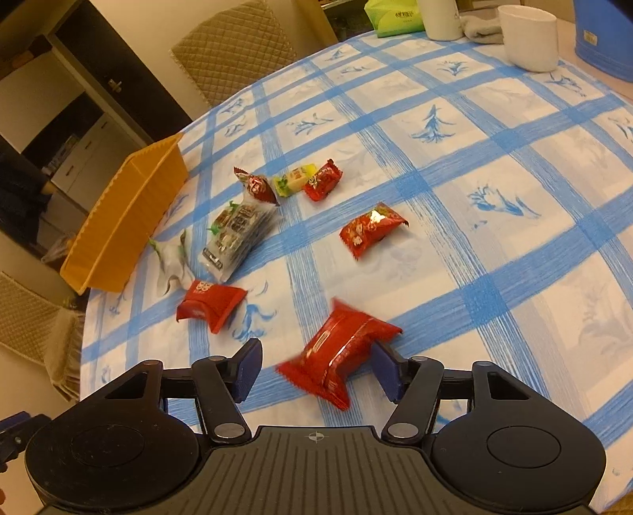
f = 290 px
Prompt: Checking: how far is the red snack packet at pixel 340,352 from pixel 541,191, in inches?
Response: Somewhere around 7.8 in.

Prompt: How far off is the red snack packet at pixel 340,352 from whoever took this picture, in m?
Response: 0.164 m.

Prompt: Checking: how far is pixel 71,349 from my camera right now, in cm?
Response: Around 118.2 cm.

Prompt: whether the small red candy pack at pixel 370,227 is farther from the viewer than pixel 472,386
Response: yes

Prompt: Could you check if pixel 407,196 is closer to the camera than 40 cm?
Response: yes

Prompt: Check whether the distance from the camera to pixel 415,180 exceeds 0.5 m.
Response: no

